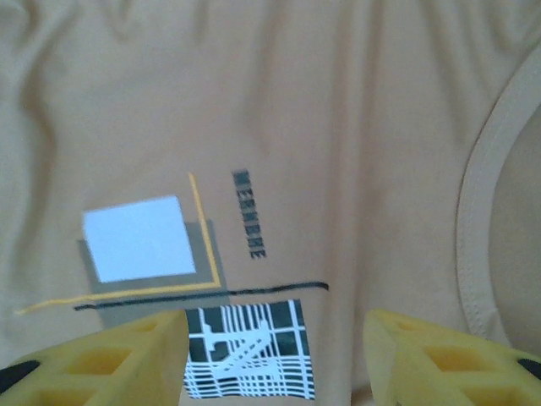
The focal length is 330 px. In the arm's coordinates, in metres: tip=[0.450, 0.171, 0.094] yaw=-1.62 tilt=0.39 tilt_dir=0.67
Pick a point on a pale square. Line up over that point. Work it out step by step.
Pale square: at (139, 238)
Going straight down, the gripper lands at: (312, 249)
Offset right in the picture ≈ -0.094 m
Offset up in the picture ≈ 0.000 m
Picture right, in the arm's axes = (cos(yaw), sin(yaw)) = (cos(-1.62), sin(-1.62)) = (-0.049, -0.999)
Picture up, in the arm's axes = (-sin(yaw), cos(yaw)) = (0.999, -0.049)
Move = offset right × picture right + offset up × picture up = -0.094 × (-0.049, -0.999) + 0.000 × (0.999, -0.049) = (0.005, 0.094) m
Goal = tip + move = (0.450, 0.171) + (0.005, 0.094) = (0.455, 0.265) m
Length of the move = √(0.005² + 0.094²) = 0.094 m
Lined up before moving (within 0.02 m)? 0.094 ≥ 0.02, so no
